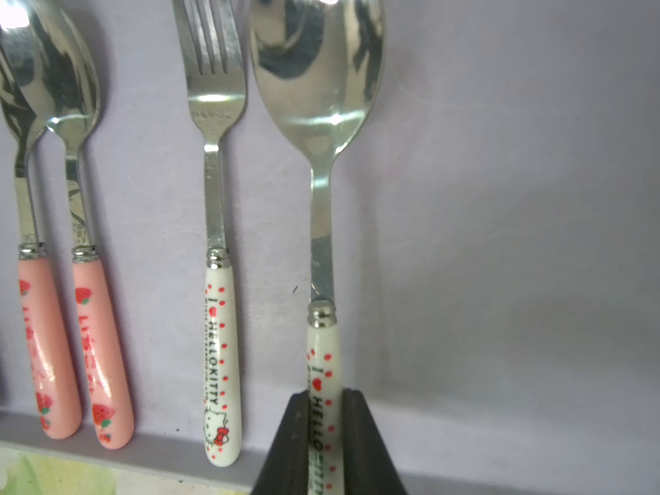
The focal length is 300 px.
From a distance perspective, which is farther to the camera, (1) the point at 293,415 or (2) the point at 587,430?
(2) the point at 587,430

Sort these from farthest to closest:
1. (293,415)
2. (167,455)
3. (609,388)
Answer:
(167,455) > (609,388) > (293,415)

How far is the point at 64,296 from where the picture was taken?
134 mm

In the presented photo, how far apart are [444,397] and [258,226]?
0.10 m

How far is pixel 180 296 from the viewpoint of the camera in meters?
0.13

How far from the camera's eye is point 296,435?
75mm

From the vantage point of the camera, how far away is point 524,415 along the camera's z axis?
11.6 centimetres

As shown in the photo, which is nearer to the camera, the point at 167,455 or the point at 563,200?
the point at 563,200

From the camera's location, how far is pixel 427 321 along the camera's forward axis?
0.12 meters

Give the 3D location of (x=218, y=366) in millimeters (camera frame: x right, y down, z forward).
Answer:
(-45, 44, 118)

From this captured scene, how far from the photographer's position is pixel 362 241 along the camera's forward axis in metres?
0.11

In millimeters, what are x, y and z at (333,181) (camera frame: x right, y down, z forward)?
(1, -23, 110)

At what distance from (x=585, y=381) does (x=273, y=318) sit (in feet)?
0.39

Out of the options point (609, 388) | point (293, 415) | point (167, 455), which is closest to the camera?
point (293, 415)

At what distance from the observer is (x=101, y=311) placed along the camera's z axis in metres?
0.12

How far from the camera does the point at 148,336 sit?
0.13 metres

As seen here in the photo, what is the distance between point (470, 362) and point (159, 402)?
136 mm

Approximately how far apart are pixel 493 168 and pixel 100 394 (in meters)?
0.18

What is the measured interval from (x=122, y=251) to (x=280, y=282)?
7.1 cm

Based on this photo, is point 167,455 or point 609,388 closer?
point 609,388

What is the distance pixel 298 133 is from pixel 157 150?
0.07 m

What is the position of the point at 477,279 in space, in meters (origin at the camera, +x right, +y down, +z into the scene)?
(0.054, 0.011, 0.110)

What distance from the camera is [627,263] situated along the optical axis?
102 mm
